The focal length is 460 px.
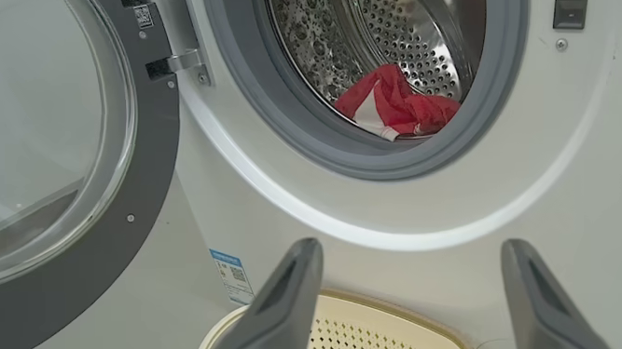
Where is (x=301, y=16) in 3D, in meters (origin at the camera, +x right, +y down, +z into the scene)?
(-0.011, -0.228, 0.690)

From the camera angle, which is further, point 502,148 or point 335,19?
point 335,19

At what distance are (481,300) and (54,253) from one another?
38.8 cm

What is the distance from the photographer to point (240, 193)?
21.96 inches

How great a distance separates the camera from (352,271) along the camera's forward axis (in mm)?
508

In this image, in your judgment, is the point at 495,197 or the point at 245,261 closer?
the point at 495,197

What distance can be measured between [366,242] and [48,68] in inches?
12.53

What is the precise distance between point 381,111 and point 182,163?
25.8 cm

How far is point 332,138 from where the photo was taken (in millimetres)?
487

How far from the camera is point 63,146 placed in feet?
1.445

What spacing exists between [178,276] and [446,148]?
0.609 metres

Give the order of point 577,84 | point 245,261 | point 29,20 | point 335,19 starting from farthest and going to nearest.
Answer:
1. point 335,19
2. point 245,261
3. point 29,20
4. point 577,84

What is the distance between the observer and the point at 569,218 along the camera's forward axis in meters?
0.328

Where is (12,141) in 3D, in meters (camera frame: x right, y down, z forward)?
(-0.241, -0.026, 0.419)

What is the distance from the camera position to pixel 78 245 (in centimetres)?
45.0

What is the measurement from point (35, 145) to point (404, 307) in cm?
37.4

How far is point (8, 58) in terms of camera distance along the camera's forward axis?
0.407 meters

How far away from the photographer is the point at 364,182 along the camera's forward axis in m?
0.462

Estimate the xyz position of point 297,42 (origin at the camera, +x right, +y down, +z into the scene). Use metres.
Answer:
(-0.017, -0.181, 0.657)

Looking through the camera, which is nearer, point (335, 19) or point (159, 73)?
point (159, 73)

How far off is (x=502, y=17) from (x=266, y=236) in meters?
0.371

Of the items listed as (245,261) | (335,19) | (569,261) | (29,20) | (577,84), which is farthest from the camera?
(335,19)

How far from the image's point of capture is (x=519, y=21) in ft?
0.994
